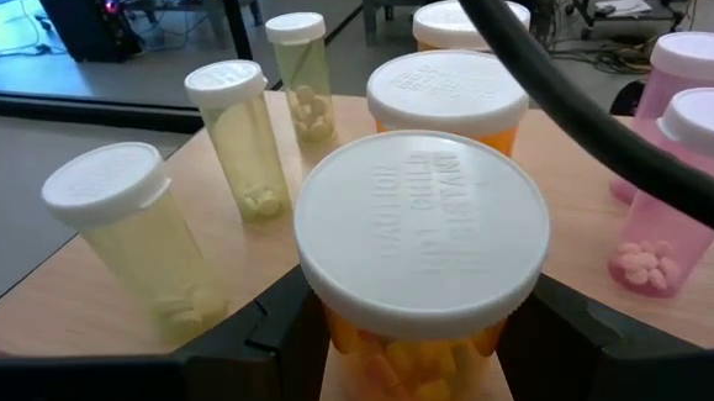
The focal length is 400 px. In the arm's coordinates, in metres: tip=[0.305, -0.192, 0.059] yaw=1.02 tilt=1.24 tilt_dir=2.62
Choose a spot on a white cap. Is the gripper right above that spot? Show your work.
White cap: pixel (421, 235)
Where the gripper would land: (418, 271)
Error right in the picture ≈ 0.000 m
Error up in the picture ≈ -0.026 m (measured parallel to the ground, though from here the point appears above the landing spot)
Picture right, in the arm's axes = (cos(yaw), sin(yaw)) = (cos(1.02), sin(1.02)) = (0.523, 0.852)
Picture up, in the arm's axes = (-sin(yaw), cos(yaw)) = (-0.852, 0.523)
Move = error right × picture right + error up × picture up = 0.000 × (0.523, 0.852) + (-0.026) × (-0.852, 0.523) = (0.022, -0.014) m
New position = tip + move = (0.305, -0.192) + (0.022, -0.014) = (0.327, -0.206) m
Length of the move = √(0.022² + (-0.014)²) = 0.026 m
Lined up (within 0.02 m)? 0.026 ≥ 0.02, so no
